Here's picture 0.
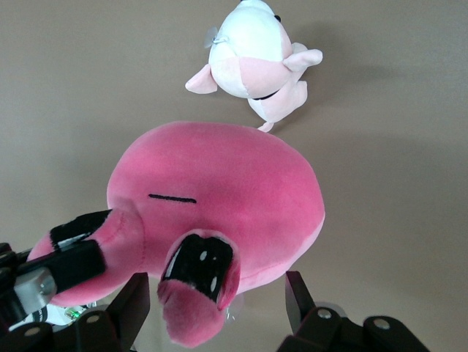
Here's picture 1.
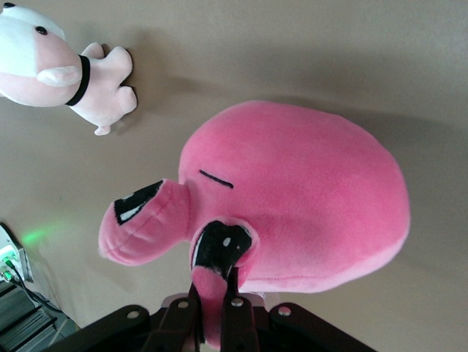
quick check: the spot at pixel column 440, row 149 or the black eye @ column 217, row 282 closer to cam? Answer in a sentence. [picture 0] Depth-wise, of the spot at pixel column 440, row 149 and the black eye @ column 217, row 282, the nearer is the black eye @ column 217, row 282.
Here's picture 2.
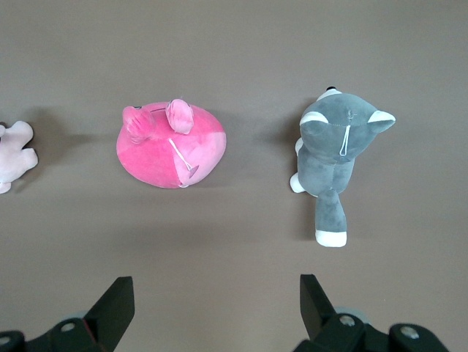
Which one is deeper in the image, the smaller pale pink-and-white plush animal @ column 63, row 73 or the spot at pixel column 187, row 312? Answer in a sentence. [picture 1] Given the spot at pixel column 187, row 312 and the smaller pale pink-and-white plush animal @ column 63, row 73, the farther one from the lens is the smaller pale pink-and-white plush animal @ column 63, row 73.
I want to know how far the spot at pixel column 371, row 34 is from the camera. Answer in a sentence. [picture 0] From the lens, the spot at pixel column 371, row 34 is about 39.9 centimetres away.
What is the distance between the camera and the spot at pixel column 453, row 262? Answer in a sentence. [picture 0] The camera sees the spot at pixel column 453, row 262 at a depth of 44.6 centimetres.
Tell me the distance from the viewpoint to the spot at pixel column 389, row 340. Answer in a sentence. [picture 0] From the lens, the spot at pixel column 389, row 340 is about 9.2 centimetres away.
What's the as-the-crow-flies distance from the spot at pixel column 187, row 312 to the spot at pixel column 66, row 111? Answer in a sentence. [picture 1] The distance from the spot at pixel column 187, row 312 to the spot at pixel column 66, row 111 is 57.9 centimetres.
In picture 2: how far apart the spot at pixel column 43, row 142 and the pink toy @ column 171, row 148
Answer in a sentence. In the real scene, the spot at pixel column 43, row 142 and the pink toy @ column 171, row 148 are separated by 33.5 centimetres, point to point.
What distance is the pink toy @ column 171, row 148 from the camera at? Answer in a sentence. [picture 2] The estimated depth of the pink toy @ column 171, row 148 from the camera is 42.9 centimetres.
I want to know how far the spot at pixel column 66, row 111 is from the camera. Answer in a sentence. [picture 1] The spot at pixel column 66, row 111 sits 55.9 centimetres from the camera.
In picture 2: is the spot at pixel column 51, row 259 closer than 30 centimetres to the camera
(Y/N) N
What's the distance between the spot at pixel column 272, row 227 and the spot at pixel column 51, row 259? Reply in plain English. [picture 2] Straight-line distance, the spot at pixel column 272, row 227 to the spot at pixel column 51, row 259: 47.6 centimetres.
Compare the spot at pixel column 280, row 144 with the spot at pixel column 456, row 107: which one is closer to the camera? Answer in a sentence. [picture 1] Between the spot at pixel column 280, row 144 and the spot at pixel column 456, row 107, the one more in the foreground is the spot at pixel column 280, row 144.
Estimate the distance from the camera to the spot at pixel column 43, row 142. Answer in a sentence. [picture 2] Seen from the camera, the spot at pixel column 43, row 142 lies at a depth of 57.7 centimetres.
